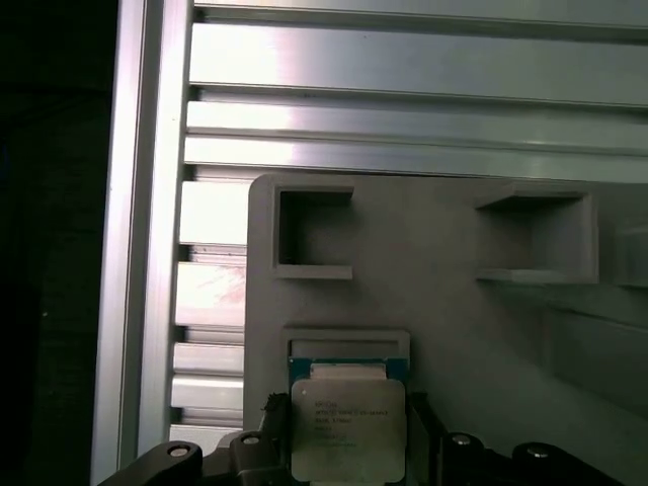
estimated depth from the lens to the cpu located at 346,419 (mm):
151
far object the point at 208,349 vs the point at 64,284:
point at 64,284
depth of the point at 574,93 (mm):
199
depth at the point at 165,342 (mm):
198
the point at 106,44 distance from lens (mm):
1024
